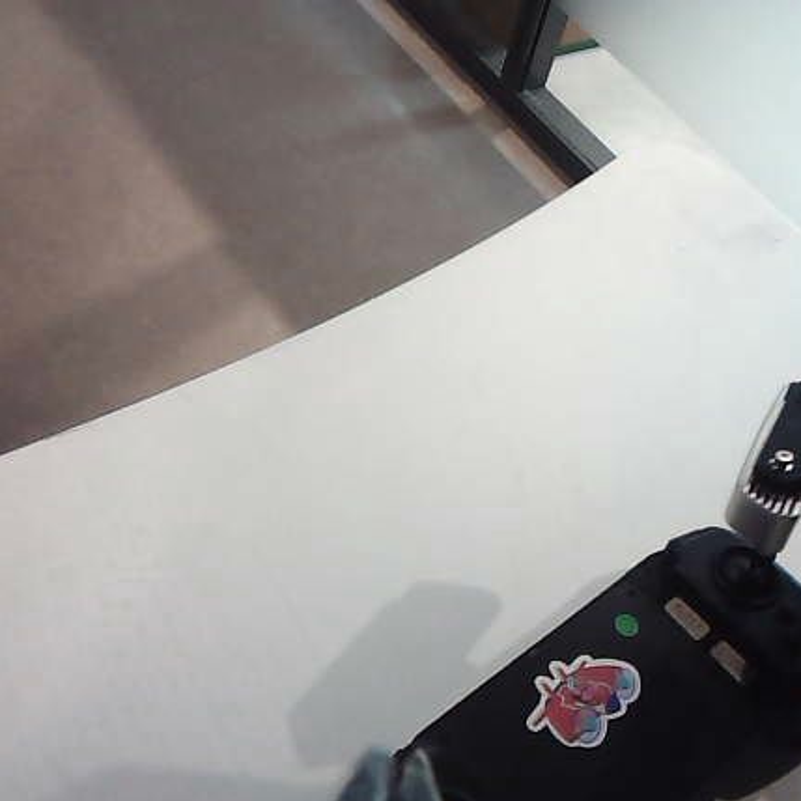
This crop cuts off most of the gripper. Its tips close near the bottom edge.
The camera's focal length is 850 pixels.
For this image, determine the depth of the red sticker located at (587,691).
Answer:
13.2 in.
In the left-right direction, how far is the red sticker located at (587,691) from the fingers?
Answer:
2.0 in to the right.
